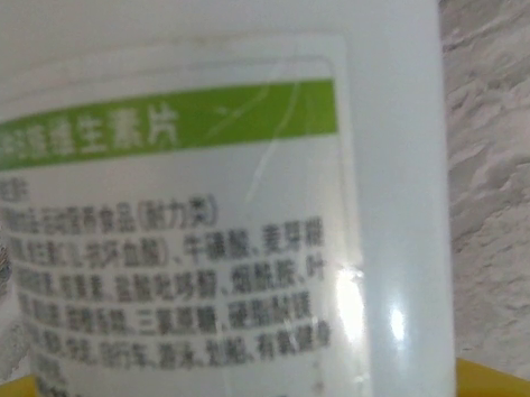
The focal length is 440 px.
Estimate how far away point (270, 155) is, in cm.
4.4
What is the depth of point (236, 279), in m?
0.044
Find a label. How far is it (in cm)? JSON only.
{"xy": [175, 184], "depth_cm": 4.3}
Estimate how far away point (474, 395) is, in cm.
6.9
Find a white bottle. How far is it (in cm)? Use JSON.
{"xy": [212, 107], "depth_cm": 4.3}
